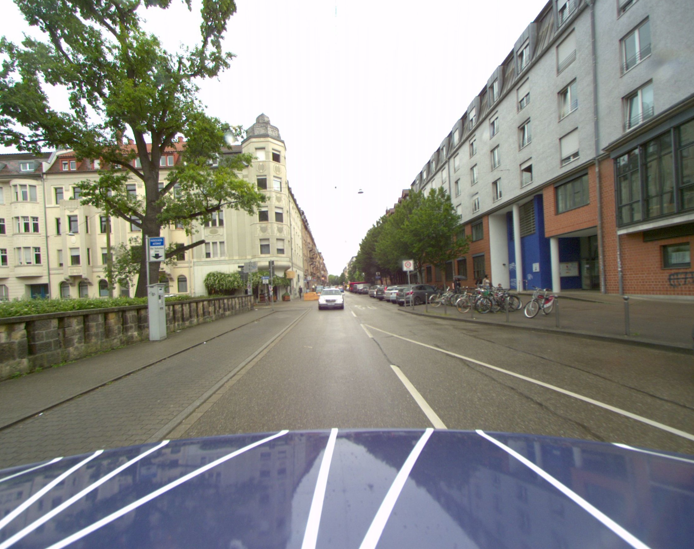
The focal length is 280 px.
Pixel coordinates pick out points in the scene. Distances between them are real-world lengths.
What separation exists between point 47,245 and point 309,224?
1832 inches

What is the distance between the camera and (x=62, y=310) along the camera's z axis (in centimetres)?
634

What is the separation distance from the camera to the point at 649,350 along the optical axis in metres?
6.35

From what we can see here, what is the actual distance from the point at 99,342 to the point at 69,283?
3492 cm

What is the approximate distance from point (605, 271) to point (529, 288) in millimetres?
6897

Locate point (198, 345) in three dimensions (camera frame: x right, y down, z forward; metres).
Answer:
(-4.51, 2.12, 8.17)

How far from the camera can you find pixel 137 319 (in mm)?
8169

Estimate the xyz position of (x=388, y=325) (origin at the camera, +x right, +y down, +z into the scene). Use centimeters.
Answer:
(172, 216, 1183)

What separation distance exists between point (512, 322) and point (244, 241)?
2838 cm

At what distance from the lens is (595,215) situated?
1581cm

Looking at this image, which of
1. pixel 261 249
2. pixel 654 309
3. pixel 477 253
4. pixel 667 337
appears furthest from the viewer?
pixel 261 249

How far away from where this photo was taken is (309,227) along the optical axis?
2930 inches

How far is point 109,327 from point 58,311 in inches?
42.1

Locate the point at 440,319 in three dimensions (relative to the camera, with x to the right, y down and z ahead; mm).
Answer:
(4112, 2012, 12707)

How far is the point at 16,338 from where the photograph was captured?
16.1 feet

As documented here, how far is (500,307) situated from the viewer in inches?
481

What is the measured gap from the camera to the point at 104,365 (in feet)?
20.0

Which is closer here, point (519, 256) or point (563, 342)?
point (563, 342)

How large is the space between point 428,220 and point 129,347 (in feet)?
77.9

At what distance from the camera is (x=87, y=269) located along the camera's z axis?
99.8 feet

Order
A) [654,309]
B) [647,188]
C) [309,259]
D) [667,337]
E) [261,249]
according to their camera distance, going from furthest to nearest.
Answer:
[309,259] → [261,249] → [647,188] → [654,309] → [667,337]

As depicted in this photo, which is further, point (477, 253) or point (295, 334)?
point (477, 253)
